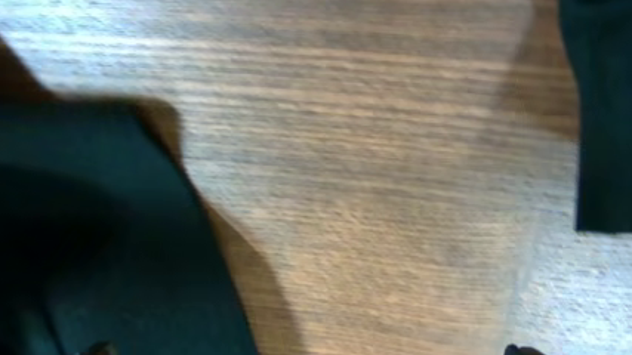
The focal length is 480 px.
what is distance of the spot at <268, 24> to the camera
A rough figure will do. 0.14 m
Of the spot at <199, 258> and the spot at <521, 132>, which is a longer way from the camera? The spot at <199, 258>
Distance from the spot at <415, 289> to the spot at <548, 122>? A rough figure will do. 0.07 m
